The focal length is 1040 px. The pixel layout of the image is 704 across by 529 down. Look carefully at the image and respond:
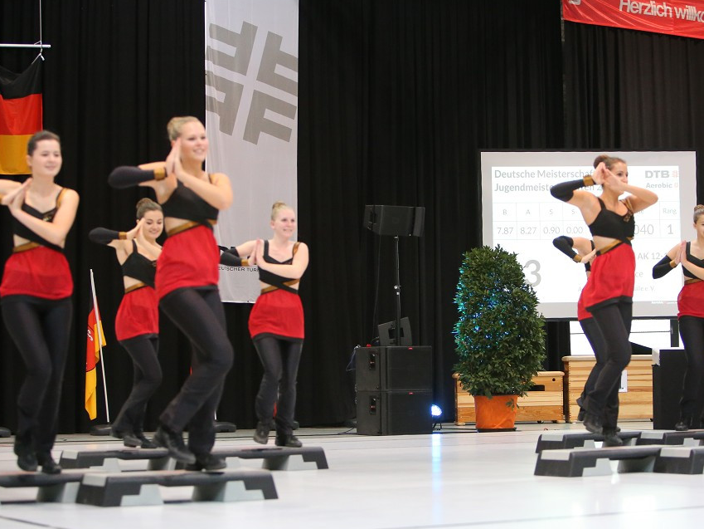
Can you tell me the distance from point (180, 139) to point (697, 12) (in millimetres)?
11011

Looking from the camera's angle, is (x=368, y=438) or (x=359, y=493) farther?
(x=368, y=438)

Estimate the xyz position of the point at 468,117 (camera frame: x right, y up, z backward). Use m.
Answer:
(1.44, 1.83, -12.96)

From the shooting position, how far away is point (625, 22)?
42.7 ft

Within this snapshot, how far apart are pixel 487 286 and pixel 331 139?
269 cm

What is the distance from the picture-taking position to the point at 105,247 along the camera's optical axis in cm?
1071

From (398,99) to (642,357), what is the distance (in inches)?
165

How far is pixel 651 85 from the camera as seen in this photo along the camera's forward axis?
13.7 metres

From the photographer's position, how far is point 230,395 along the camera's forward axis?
36.6 ft

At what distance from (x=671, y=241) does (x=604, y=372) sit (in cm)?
692

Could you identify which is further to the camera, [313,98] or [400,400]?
[313,98]

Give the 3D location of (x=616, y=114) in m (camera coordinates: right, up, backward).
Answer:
(3.46, 1.96, -13.57)

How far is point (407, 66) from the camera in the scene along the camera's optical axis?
41.6 ft

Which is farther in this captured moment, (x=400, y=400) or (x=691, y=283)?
(x=400, y=400)

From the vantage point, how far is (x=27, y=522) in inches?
132

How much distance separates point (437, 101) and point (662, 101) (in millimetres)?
3212

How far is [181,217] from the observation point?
400cm

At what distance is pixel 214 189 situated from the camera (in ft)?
13.2

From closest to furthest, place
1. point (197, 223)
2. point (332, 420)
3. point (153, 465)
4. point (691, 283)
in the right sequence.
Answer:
point (197, 223) < point (153, 465) < point (691, 283) < point (332, 420)

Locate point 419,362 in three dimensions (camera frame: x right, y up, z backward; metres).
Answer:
(0.64, -0.94, -9.97)

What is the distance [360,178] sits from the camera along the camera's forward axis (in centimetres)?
1227

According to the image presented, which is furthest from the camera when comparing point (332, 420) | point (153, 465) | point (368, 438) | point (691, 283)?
point (332, 420)

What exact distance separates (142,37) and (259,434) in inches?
242
